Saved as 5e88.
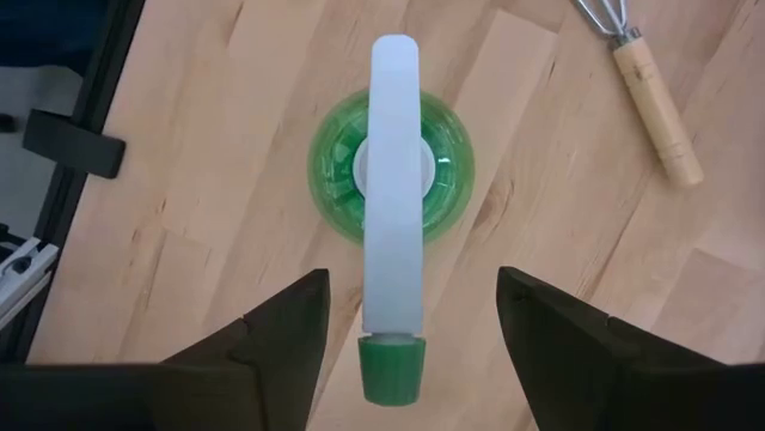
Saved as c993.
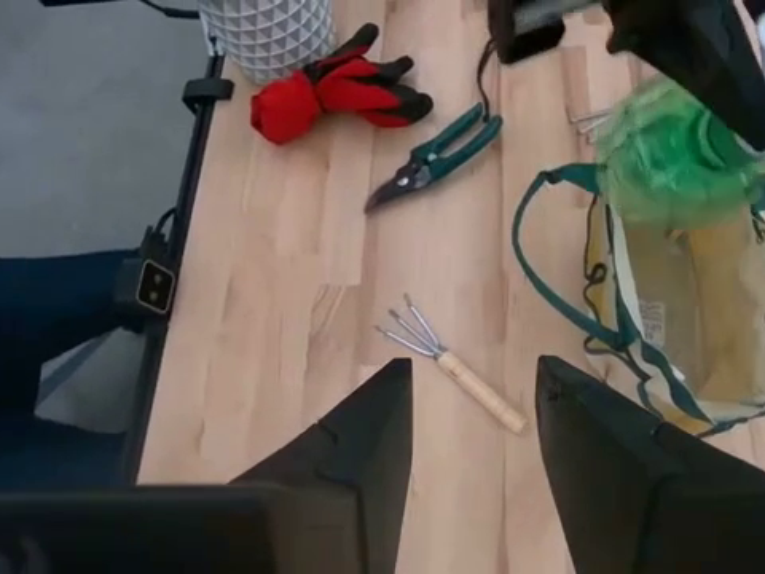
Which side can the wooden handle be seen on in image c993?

Right

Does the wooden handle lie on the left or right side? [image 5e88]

Right

